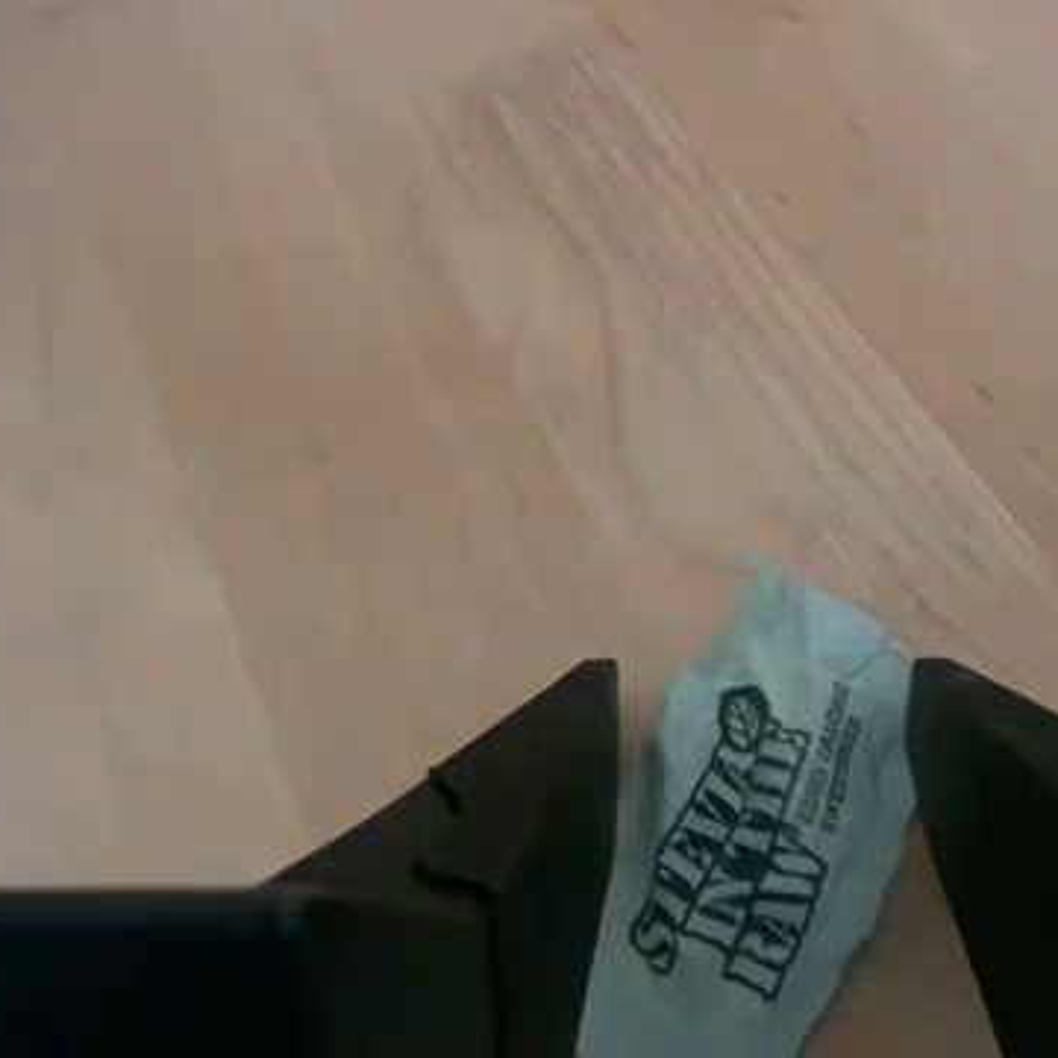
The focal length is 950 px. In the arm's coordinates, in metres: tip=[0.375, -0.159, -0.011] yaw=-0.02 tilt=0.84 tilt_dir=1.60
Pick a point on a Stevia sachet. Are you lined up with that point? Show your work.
Stevia sachet: at (759, 830)
Going straight down, the gripper lands at: (760, 695)
Gap right in the image ≈ -0.001 m
Gap up in the image ≈ -0.015 m
Image right, in the arm's axes = (cos(yaw), sin(yaw)) = (cos(-0.02), sin(-0.02)) = (1.000, -0.020)
Image up, in the arm's axes = (-sin(yaw), cos(yaw)) = (0.020, 1.000)
Move = gap right × image right + gap up × image up = -0.001 × (1.000, -0.020) + (-0.015) × (0.020, 1.000) = (-0.001, -0.015) m
Target = tip + move = (0.375, -0.159) + (-0.001, -0.015) = (0.374, -0.174) m
Length of the move = √((-0.001)² + (-0.015)²) = 0.015 m
Lined up (within 0.02 m)? 0.015 < 0.02, so yes
